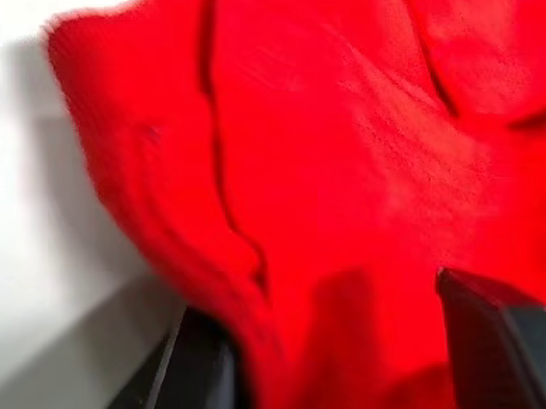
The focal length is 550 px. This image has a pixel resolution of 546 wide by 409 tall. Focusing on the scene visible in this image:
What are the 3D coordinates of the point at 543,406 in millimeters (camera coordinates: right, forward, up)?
(30, 57, -22)

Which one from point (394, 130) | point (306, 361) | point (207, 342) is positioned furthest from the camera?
point (394, 130)

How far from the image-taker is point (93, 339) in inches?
3.44

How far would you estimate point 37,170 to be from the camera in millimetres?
92

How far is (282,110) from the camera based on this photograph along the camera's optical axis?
103 mm

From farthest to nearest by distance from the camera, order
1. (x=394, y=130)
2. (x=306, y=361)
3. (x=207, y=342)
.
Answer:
(x=394, y=130), (x=306, y=361), (x=207, y=342)

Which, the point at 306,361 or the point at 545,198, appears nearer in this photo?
the point at 306,361

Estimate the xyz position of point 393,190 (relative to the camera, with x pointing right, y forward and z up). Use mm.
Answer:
(26, 116, 3)

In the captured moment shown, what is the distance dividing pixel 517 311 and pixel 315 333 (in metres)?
0.04

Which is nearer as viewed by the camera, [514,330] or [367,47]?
[514,330]

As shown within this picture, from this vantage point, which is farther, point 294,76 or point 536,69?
point 536,69

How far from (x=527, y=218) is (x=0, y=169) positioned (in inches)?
4.69

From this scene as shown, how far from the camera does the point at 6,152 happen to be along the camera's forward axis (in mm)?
91

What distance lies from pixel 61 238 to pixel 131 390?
0.04 metres

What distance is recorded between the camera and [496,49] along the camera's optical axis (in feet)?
0.51

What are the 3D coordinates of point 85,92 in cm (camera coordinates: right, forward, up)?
(-2.7, 8.5, 1.6)

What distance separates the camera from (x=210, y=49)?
103 mm

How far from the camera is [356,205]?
0.10 metres

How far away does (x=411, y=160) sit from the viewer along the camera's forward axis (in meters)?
0.13

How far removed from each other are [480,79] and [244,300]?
105 millimetres

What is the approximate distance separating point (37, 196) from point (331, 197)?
0.05 metres

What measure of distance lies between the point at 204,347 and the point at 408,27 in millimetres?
107

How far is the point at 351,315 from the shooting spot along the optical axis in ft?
0.31
